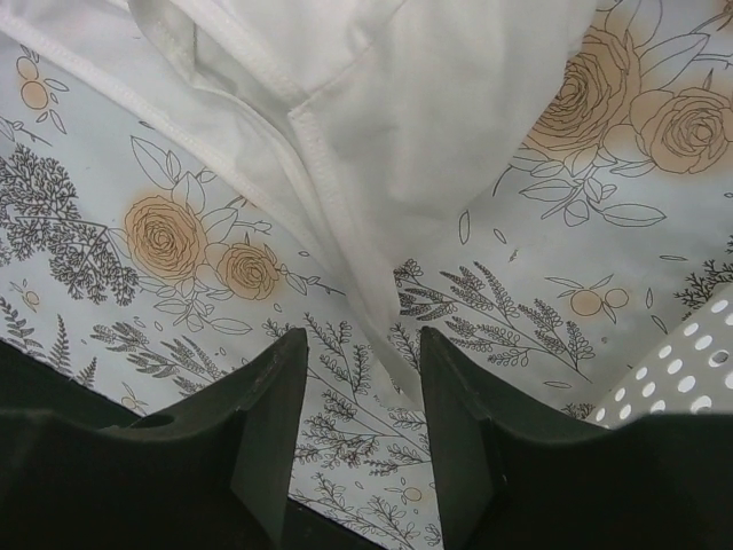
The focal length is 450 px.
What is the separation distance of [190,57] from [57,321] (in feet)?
0.53

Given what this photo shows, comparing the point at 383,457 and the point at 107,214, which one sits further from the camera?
the point at 383,457

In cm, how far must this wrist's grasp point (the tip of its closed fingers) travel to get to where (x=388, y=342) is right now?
4.8

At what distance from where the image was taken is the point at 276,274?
0.20m

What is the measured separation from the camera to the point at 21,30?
177mm

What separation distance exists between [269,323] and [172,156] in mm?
82

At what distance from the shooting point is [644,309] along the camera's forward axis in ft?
0.56

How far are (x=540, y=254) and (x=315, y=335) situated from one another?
10.1cm

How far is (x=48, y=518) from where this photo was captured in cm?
3.5

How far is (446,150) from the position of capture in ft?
0.47

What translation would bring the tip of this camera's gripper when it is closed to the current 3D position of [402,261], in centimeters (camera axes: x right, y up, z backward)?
(1.6, 2.6, -3.1)

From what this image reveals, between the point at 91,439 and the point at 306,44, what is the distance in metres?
0.12

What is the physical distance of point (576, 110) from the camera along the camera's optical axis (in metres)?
0.15

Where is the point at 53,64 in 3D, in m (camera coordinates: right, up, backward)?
(-0.127, 0.087, -0.180)

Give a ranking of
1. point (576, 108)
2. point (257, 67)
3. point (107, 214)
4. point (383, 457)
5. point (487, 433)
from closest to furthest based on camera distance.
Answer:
point (487, 433), point (257, 67), point (576, 108), point (107, 214), point (383, 457)

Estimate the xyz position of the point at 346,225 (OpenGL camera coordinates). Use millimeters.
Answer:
(-7, 19, -156)

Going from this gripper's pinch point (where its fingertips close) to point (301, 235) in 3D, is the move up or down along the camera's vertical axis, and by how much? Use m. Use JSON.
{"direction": "up", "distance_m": 0.037}

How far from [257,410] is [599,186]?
13.8 centimetres

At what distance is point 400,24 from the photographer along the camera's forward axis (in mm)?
123

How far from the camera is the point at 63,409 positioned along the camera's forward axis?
257 mm

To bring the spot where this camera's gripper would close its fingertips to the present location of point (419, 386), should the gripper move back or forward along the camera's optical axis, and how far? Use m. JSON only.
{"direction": "forward", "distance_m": 0.053}

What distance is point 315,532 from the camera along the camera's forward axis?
25.4cm

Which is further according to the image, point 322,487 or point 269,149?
point 322,487

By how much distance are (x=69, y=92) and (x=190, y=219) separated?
0.229 ft

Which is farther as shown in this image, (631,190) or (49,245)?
(49,245)

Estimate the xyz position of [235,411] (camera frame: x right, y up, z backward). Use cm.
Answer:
(-2.3, -2.3, -8.0)

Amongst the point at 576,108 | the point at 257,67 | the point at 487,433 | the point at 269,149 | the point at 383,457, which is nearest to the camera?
the point at 487,433
